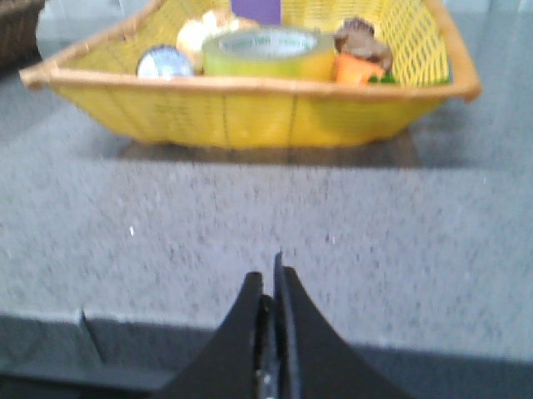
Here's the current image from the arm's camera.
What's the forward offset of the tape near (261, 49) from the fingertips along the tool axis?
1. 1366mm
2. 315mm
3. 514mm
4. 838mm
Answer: 2
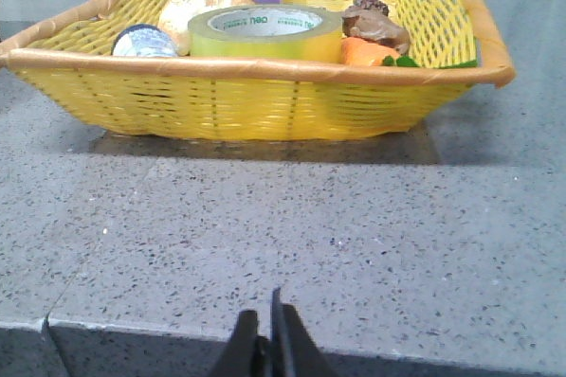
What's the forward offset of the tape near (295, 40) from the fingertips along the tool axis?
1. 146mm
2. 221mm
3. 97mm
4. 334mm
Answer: 2
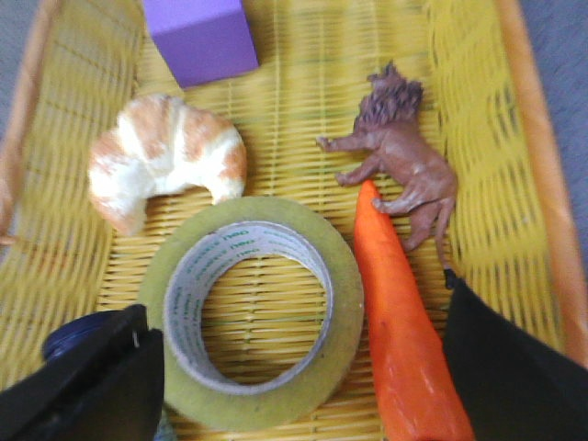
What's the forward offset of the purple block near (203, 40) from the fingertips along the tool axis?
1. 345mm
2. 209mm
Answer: 2
